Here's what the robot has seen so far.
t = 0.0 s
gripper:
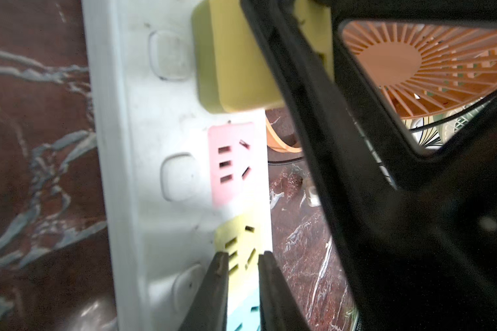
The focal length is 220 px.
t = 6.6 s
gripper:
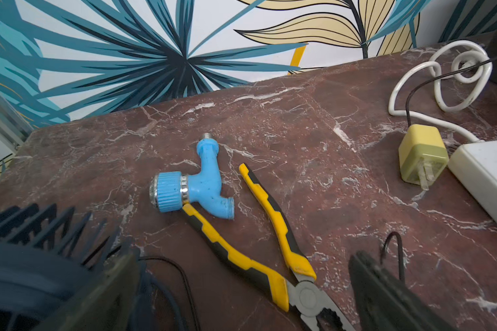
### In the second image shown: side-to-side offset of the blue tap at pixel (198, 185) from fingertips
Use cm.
Left: 4.5 cm.

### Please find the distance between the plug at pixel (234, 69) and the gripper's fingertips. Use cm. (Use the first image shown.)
7.5 cm.

